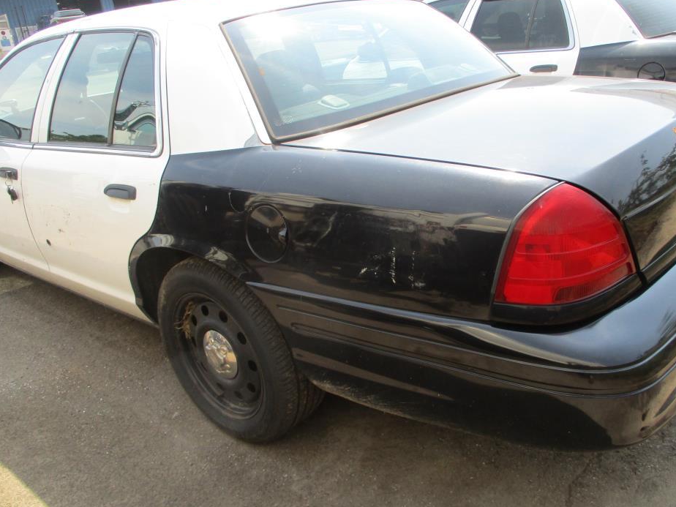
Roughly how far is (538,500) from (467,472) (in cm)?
27

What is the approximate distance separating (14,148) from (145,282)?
1192 mm

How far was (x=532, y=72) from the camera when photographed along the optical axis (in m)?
5.02

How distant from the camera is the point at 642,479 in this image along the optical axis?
7.09 feet

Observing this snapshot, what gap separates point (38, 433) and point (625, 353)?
8.00 feet

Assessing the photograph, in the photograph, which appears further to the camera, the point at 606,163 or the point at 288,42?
the point at 288,42

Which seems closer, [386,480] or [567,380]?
[567,380]

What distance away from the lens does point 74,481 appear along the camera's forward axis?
2474 millimetres

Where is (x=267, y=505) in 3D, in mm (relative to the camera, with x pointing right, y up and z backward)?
(-253, -904, -2263)

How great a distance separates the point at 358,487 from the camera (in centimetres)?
229

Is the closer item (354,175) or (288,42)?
(354,175)

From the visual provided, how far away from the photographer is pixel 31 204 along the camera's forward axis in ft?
10.3

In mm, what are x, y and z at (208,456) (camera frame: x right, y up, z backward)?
(-520, -819, -2549)

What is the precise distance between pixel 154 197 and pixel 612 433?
1766mm

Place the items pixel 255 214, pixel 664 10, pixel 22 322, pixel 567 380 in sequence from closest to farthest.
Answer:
pixel 567 380 → pixel 255 214 → pixel 22 322 → pixel 664 10

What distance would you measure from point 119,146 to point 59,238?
2.22ft

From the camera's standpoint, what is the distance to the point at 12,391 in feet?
10.3

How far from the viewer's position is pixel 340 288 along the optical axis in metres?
1.91

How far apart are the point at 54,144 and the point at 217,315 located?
1317 millimetres

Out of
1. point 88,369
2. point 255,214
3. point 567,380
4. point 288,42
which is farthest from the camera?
point 88,369

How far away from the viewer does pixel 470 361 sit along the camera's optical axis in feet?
5.62

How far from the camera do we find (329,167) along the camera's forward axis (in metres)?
1.95

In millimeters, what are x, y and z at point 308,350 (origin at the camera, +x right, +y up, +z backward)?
(-98, -320, -2091)
